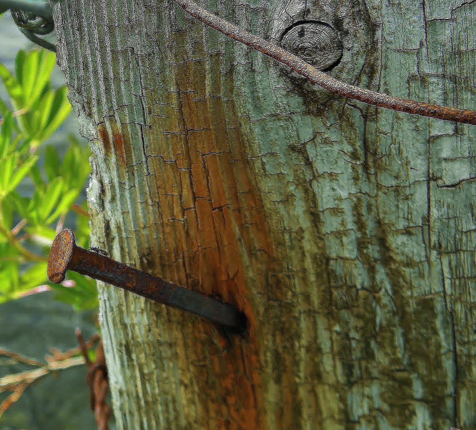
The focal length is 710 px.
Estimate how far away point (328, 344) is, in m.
0.161
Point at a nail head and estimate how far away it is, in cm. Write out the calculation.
Location: (60, 255)
Edges: (53, 282), (68, 228)
Apparent span = sqrt((68 - 53)**2 + (282 - 228)**2) = 56 px
Actual span ~ 1.2 cm
Depth = focal length * actual span / apparent span = 710 * 1.2 / 56 = 15.2 cm
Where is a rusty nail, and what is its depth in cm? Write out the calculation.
Location: (135, 281)
Edges: (49, 251), (245, 321)
Apparent span = sqrt((245 - 49)**2 + (321 - 251)**2) = 208 px
Actual span ~ 4.4 cm
Depth = focal length * actual span / apparent span = 710 * 4.4 / 208 = 15.0 cm
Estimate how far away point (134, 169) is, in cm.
16.4
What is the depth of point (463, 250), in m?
0.150
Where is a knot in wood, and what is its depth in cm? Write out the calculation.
Location: (313, 43)
Edges: (284, 30), (342, 56)
Apparent span = sqrt((342 - 284)**2 + (56 - 30)**2) = 64 px
Actual span ~ 1.3 cm
Depth = focal length * actual span / apparent span = 710 * 1.3 / 64 = 14.4 cm
